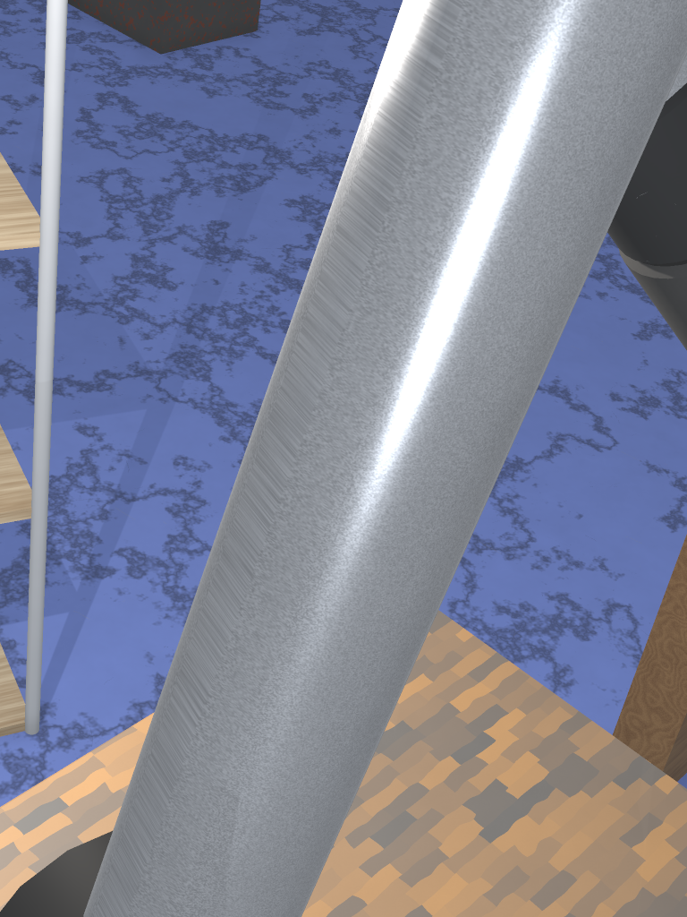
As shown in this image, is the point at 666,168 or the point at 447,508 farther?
the point at 666,168

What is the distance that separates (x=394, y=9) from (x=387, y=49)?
11.733ft

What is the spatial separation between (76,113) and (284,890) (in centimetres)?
276.3

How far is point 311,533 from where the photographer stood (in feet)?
1.150

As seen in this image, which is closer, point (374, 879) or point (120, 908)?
point (120, 908)

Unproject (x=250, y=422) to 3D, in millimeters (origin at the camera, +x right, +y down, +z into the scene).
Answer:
(-139, -54, 2239)

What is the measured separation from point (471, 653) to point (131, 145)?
7.212 feet

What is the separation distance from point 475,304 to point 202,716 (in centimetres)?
13.4

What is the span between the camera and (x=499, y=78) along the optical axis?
29.7 centimetres

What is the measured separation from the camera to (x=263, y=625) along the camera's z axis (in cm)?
36.5

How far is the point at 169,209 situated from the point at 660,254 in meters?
2.346

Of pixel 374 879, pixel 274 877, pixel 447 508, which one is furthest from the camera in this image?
pixel 374 879

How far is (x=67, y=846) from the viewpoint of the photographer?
748mm

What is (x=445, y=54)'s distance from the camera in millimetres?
302

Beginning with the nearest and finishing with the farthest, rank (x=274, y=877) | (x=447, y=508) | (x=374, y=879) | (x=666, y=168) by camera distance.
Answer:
(x=447, y=508)
(x=274, y=877)
(x=666, y=168)
(x=374, y=879)

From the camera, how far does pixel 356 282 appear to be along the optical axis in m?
0.327

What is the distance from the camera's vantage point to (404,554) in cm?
35.2

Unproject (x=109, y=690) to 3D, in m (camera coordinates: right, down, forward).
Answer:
(-0.276, 0.274, 1.763)

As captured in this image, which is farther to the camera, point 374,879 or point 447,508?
point 374,879

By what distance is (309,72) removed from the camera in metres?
3.340

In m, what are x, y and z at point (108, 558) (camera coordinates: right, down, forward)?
(-0.306, 0.130, 1.949)

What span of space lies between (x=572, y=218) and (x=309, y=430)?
7.7 cm

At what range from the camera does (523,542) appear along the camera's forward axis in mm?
2105
